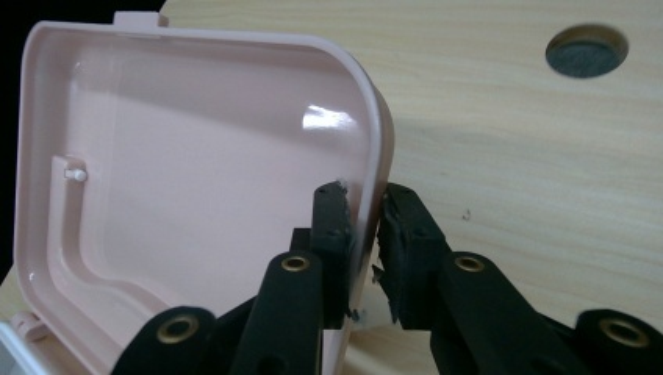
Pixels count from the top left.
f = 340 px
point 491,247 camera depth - 0.226 m
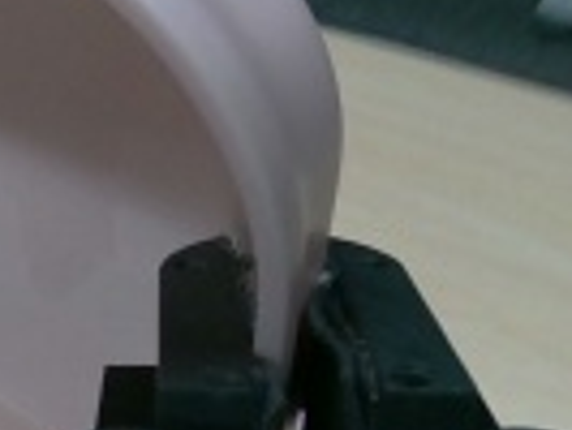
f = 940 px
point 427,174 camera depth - 0.457 m
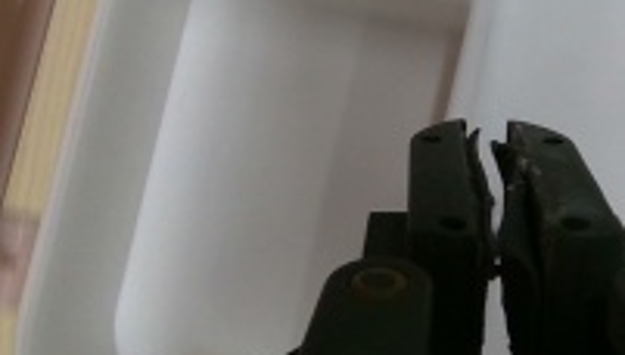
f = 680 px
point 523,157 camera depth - 0.100 m
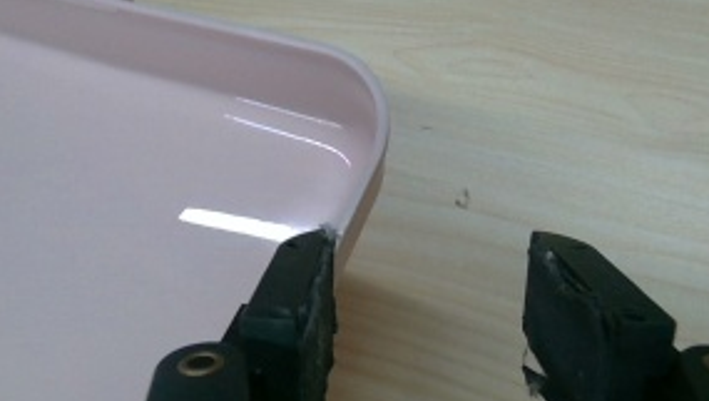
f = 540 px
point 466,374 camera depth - 0.197 m
